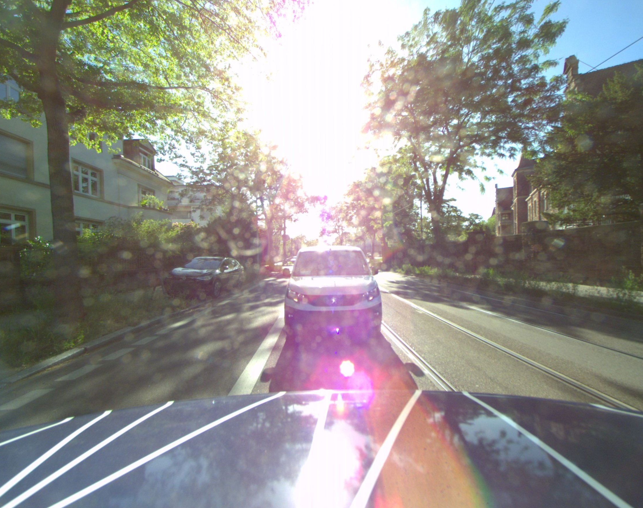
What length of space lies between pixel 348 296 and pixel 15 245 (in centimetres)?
1584

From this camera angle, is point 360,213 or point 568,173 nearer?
point 568,173

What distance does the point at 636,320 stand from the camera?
219 inches

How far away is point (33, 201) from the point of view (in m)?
12.9

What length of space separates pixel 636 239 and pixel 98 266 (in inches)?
739

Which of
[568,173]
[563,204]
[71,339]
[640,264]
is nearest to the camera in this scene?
[71,339]

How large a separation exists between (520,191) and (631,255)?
56.9 metres

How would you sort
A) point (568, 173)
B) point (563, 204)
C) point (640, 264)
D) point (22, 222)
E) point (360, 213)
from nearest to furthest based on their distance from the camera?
1. point (640, 264)
2. point (568, 173)
3. point (22, 222)
4. point (563, 204)
5. point (360, 213)

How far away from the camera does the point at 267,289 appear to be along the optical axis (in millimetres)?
13605

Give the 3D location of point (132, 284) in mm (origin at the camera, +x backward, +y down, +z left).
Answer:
(-11956, 1346, 8324)

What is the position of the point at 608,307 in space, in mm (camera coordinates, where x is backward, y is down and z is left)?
(-6121, 1296, -6917)

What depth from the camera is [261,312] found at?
320 inches

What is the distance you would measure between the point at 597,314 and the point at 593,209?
49.6 feet

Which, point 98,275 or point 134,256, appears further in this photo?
point 134,256

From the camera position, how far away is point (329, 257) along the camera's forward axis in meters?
5.86

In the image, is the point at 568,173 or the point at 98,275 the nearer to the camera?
the point at 98,275

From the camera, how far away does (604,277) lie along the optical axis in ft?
30.3

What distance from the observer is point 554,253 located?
11263 millimetres

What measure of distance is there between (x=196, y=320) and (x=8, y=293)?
4.93 m

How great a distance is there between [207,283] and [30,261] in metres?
4.82

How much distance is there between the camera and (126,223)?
18.8 meters

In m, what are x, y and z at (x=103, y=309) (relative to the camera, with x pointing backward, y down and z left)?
(-6.58, 1.36, 5.28)

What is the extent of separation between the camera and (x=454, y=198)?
1682 inches
